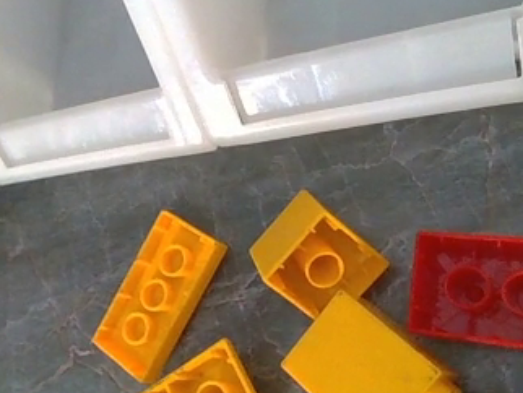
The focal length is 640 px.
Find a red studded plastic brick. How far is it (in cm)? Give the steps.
Position in the image: (497, 289)
Endpoints: (499, 345), (505, 235)
Apparent span = sqrt((505 - 499)**2 + (345 - 235)**2) = 110 px
Real span ~ 3.2 cm
Distance from the camera = focal length * real span / apparent span = 640 * 3.2 / 110 = 18.6 cm
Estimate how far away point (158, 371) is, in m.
0.256
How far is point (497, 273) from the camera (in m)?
0.187
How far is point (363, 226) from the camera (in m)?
0.233
